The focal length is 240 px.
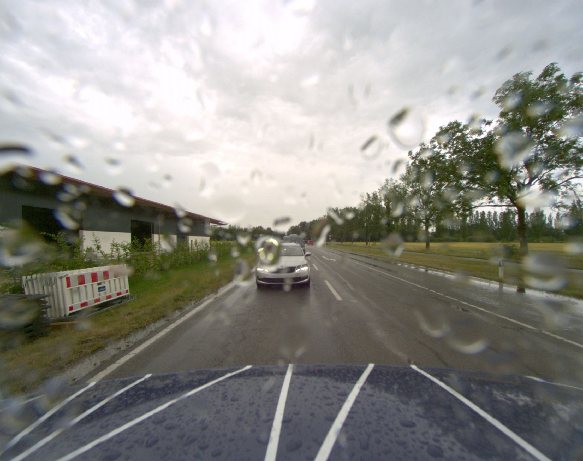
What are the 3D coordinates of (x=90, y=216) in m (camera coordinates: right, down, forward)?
(-23.57, -1.56, 28.08)

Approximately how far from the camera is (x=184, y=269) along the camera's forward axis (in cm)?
1511

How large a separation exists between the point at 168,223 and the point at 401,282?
154 ft

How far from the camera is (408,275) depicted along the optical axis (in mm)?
9214

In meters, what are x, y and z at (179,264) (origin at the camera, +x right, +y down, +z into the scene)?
(-7.36, 2.27, 15.49)

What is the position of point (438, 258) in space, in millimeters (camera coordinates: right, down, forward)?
(10547, 2045, 16908)

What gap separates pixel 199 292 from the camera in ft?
23.6

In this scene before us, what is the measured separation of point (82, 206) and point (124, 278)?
27043mm

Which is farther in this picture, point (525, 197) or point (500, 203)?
point (500, 203)

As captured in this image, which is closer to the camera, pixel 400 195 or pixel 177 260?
pixel 177 260

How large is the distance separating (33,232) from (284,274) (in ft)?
162

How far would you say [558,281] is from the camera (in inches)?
330

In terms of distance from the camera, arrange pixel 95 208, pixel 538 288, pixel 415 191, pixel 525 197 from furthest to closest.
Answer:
pixel 415 191
pixel 95 208
pixel 525 197
pixel 538 288

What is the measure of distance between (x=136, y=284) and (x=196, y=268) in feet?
19.1

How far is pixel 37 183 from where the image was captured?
22.4m

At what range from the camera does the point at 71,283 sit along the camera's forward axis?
573cm

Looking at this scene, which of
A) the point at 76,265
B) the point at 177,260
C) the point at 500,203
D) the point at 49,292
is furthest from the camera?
the point at 500,203

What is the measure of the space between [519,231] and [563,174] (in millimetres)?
4857

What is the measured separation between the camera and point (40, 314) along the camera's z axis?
182 inches

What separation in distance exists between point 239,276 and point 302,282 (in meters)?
3.91

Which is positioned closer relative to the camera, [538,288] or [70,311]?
[70,311]

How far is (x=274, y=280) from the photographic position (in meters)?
7.01

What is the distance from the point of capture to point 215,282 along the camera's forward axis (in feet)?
28.7
